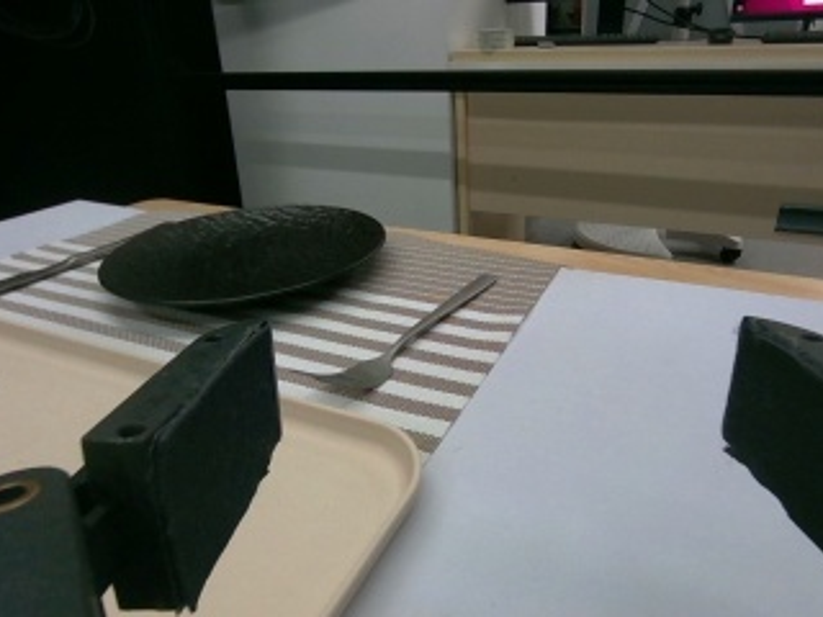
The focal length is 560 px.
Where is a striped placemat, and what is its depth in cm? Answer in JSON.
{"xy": [338, 322], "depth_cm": 35.7}
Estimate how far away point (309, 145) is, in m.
1.652
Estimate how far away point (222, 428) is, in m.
0.079
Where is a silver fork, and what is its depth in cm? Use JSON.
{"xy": [363, 376], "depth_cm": 29.9}
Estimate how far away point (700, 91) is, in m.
0.960
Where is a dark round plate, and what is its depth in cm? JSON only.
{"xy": [237, 255], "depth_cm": 44.8}
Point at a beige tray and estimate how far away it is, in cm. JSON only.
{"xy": [14, 389], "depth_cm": 29.4}
